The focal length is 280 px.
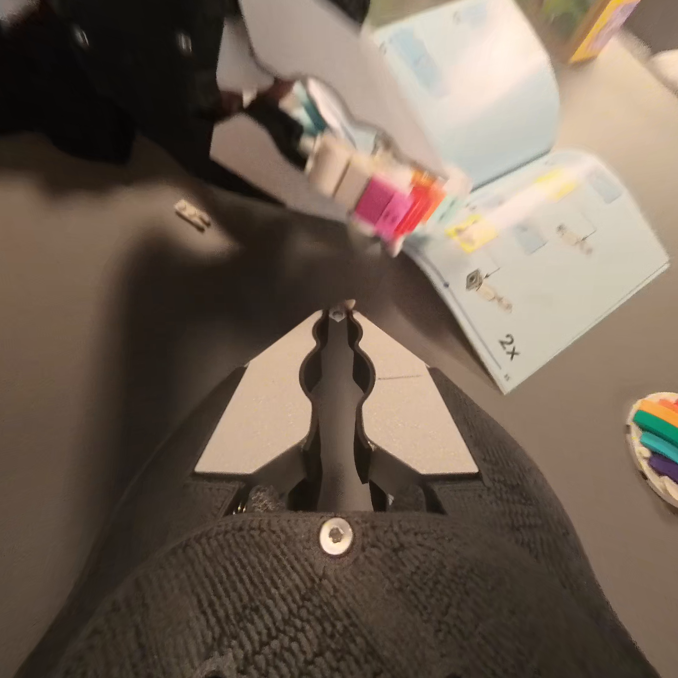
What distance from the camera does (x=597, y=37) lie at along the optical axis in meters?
0.259

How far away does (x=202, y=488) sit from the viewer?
0.062 meters

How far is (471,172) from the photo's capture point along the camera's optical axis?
20.2cm

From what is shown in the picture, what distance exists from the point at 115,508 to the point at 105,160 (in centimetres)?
20.8

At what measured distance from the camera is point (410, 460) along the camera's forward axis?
0.067 metres

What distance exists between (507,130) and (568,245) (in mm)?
97

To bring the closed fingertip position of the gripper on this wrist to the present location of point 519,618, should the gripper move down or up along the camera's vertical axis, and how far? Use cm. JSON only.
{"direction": "down", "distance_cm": 5.4}

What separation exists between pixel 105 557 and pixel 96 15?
0.171m

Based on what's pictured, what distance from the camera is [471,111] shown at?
0.654 feet

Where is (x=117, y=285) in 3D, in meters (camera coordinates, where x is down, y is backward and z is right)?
(-0.031, -0.162, -0.126)

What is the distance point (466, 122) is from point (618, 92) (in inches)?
7.97

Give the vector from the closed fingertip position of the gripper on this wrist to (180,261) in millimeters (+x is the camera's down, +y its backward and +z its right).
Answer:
(-33, -17, -94)

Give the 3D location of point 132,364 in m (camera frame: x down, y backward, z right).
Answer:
(0.014, -0.149, -0.108)

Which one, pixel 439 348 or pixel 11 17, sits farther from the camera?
pixel 439 348

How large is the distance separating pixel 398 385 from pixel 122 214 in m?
0.198

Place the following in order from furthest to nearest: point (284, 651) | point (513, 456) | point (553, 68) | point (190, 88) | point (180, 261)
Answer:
point (553, 68), point (180, 261), point (190, 88), point (513, 456), point (284, 651)

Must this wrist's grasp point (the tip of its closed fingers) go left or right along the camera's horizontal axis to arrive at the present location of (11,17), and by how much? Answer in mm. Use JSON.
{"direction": "left", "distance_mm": 104}

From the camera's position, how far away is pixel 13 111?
0.165 m

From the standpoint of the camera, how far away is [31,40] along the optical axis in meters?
0.143

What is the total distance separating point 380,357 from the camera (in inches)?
3.96

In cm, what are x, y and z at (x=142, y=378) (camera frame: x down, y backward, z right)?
(2.1, -14.7, -10.2)

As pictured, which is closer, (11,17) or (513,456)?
(513,456)

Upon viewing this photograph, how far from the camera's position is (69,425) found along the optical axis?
0.137 meters

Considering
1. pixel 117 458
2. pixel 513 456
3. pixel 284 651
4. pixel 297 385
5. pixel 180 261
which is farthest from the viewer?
pixel 180 261

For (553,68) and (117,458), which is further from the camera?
(553,68)

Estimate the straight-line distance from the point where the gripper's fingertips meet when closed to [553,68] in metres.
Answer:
0.337

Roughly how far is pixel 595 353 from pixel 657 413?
1.64 inches
